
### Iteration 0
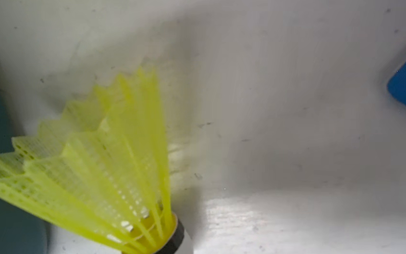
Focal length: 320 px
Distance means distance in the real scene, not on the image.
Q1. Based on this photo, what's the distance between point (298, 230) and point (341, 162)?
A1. 31mm


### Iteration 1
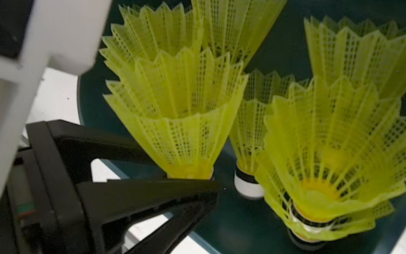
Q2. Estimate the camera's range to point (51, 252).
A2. 112mm

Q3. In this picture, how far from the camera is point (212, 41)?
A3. 211mm

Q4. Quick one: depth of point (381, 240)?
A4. 132mm

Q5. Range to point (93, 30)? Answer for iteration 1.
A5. 107mm

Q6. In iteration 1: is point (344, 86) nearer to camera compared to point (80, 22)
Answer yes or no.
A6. No


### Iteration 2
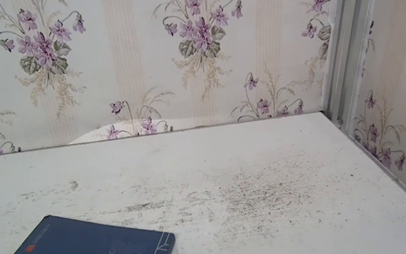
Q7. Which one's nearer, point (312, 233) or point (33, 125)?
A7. Point (312, 233)

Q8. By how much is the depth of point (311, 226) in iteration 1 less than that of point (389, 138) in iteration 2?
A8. 272mm

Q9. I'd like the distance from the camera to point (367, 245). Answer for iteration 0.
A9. 123mm

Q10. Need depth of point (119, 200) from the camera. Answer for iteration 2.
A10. 351mm

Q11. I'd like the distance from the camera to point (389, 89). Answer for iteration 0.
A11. 108mm

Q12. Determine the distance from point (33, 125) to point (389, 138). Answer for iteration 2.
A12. 517mm

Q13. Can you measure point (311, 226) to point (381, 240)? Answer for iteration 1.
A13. 33mm

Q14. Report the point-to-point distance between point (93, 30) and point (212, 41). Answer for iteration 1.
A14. 114mm

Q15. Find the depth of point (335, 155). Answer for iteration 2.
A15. 407mm

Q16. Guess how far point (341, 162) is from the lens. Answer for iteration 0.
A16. 120mm

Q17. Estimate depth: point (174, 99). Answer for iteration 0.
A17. 129mm

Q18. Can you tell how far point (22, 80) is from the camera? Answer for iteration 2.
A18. 480mm

